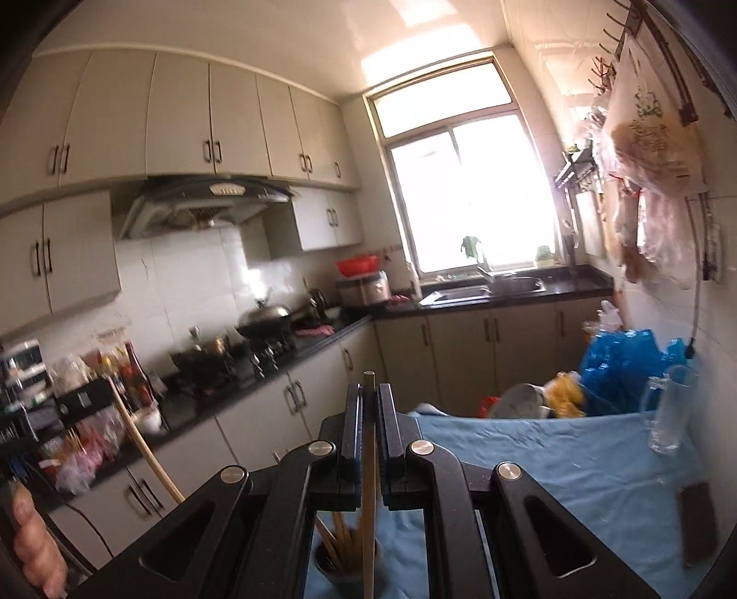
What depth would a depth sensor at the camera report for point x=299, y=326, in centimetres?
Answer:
The depth is 178cm.
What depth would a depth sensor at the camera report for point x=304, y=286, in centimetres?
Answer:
The depth is 208cm.
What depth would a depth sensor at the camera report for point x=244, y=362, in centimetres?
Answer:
The depth is 131cm.
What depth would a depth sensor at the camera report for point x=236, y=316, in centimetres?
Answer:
The depth is 158cm.
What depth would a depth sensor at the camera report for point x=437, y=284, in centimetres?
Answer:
The depth is 208cm.
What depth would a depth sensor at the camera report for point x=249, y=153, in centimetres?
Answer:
The depth is 123cm.
